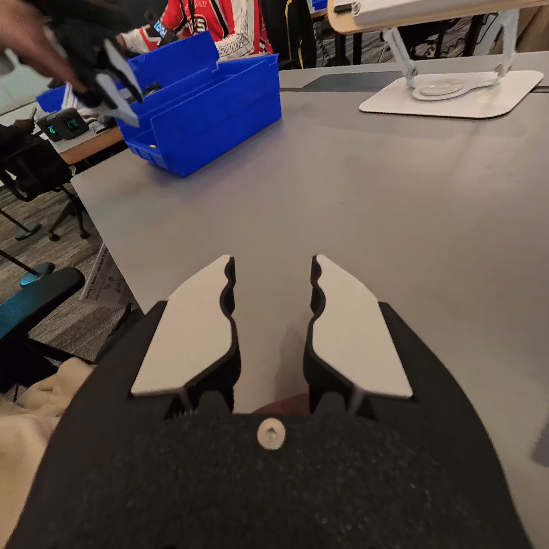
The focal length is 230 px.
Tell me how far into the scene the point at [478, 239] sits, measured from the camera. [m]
0.201 metres
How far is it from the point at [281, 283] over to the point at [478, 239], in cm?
17.8 centimetres
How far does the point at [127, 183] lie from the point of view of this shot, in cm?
48.6 centimetres
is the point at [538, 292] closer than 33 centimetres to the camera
yes
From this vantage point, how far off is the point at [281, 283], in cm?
22.3 centimetres
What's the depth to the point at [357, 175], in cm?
30.6 centimetres
